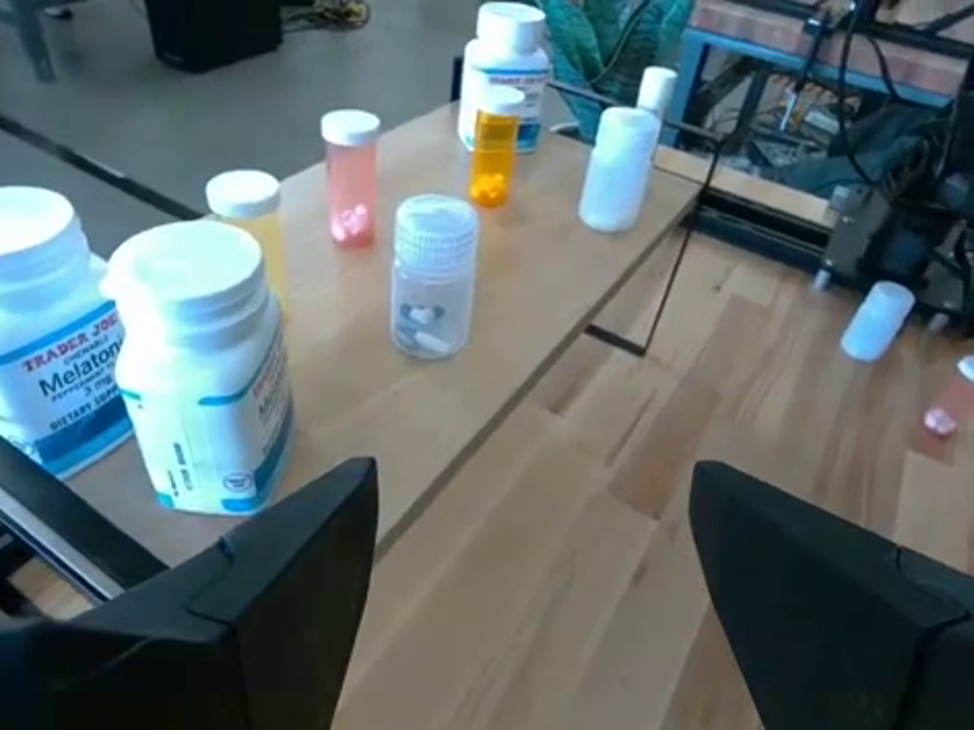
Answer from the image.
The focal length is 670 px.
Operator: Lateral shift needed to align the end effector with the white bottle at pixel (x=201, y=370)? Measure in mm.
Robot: Probably 88 millimetres to the left.
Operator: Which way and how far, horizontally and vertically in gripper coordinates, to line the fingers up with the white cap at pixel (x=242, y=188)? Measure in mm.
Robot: Shift 104 millimetres to the left and 36 millimetres up.
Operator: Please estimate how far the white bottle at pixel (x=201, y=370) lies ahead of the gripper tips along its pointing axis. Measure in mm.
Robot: 74 millimetres forward.
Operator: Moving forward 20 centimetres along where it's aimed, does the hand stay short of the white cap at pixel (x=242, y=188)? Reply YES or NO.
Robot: NO
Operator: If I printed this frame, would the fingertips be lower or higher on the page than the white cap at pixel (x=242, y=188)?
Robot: In the frame, the fingertips appear lower than the white cap at pixel (x=242, y=188).
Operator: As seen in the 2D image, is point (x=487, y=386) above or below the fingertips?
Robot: Point (x=487, y=386) appears above the fingertips in the 2D image.
